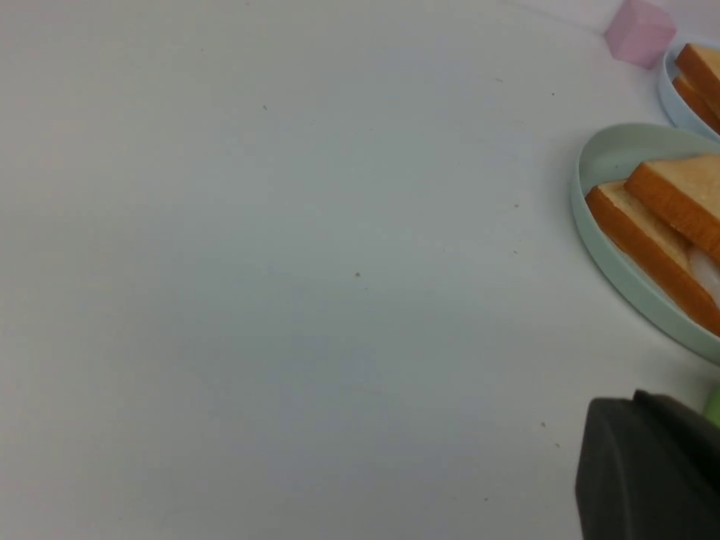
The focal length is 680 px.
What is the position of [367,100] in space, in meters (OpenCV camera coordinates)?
(0.004, -0.097, 0.388)

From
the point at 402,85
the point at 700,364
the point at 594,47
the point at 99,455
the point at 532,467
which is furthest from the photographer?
the point at 594,47

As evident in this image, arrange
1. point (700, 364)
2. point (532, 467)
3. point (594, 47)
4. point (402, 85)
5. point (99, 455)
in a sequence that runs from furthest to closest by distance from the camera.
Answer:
point (594, 47)
point (402, 85)
point (700, 364)
point (532, 467)
point (99, 455)

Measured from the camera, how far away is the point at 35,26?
344 millimetres

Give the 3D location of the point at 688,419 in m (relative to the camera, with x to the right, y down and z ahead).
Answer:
(0.050, 0.023, 0.103)

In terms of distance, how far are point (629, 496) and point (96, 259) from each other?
0.22m

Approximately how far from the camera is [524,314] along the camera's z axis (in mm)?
306

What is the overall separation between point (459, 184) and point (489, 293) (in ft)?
0.25

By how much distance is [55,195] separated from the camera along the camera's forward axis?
274mm

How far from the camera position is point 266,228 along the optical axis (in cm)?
29.5

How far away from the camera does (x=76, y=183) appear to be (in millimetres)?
281

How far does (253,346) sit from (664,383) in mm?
184

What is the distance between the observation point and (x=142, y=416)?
0.724ft

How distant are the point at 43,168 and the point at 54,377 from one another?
0.334 feet

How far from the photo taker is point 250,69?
1.228ft

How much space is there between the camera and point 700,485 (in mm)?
85

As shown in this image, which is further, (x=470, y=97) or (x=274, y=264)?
(x=470, y=97)

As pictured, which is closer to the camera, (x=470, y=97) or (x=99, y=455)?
(x=99, y=455)

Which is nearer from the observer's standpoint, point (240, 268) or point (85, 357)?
point (85, 357)

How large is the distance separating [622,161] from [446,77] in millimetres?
121

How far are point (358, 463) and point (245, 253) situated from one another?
0.10m

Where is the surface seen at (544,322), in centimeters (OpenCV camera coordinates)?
(8.4, 2.4, 30.7)

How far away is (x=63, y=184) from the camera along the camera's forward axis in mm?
278
